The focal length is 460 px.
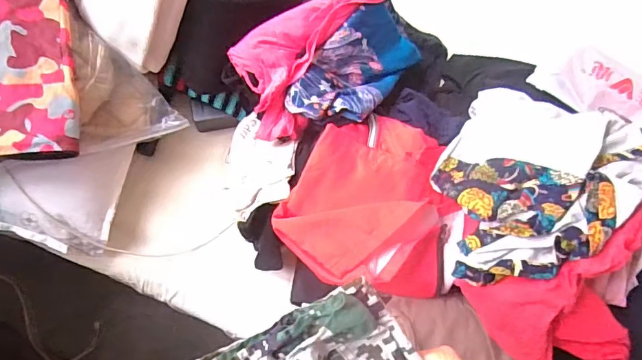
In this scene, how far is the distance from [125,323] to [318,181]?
81.1cm

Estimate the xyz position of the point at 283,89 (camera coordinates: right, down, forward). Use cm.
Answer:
(-5.7, -13.6, 69.1)

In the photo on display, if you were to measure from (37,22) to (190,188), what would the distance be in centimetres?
34.8

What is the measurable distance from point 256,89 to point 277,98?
3.6 cm

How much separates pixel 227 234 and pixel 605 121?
0.608 metres

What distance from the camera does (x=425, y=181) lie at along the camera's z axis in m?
0.675

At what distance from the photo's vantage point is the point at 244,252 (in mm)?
808

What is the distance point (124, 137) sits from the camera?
0.739m

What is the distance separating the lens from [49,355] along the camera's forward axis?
111.2 centimetres

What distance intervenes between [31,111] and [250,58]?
318 mm

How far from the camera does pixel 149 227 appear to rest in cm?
81.1

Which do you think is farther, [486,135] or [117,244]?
[117,244]

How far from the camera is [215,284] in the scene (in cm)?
79.3

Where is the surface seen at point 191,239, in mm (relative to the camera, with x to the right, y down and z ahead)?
(-227, 104, 811)

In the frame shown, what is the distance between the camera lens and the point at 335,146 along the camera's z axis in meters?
0.657

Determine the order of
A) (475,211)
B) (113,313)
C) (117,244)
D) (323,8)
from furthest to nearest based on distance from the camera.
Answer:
(113,313)
(117,244)
(323,8)
(475,211)

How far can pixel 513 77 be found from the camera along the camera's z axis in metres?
0.803

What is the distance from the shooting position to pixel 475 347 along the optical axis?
28.04 inches

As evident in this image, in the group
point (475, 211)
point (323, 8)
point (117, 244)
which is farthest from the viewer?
point (117, 244)

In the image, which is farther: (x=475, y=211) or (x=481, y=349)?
(x=481, y=349)

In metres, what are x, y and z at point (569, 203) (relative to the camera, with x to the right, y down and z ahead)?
(0.314, 0.029, 0.590)

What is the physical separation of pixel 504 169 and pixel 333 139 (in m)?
0.233

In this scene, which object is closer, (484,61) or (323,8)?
(323,8)
